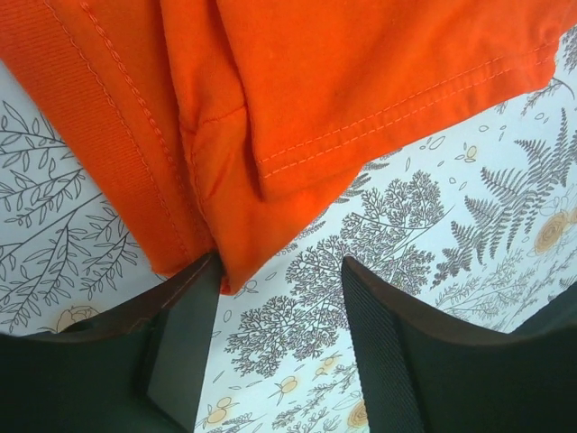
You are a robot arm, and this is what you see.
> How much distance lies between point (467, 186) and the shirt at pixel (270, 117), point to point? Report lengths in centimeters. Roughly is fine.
15 cm
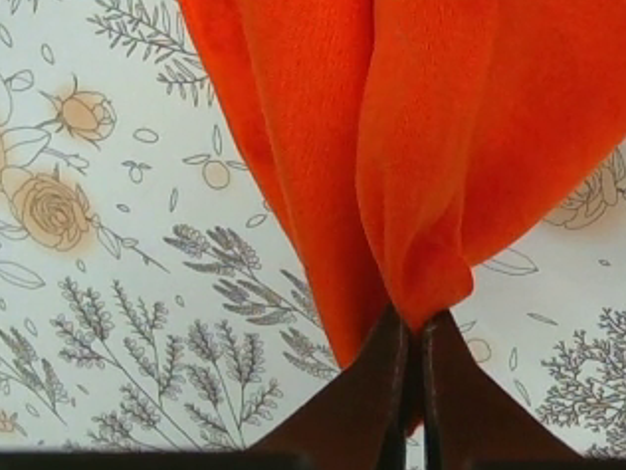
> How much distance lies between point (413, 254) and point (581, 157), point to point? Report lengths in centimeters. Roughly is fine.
6 cm
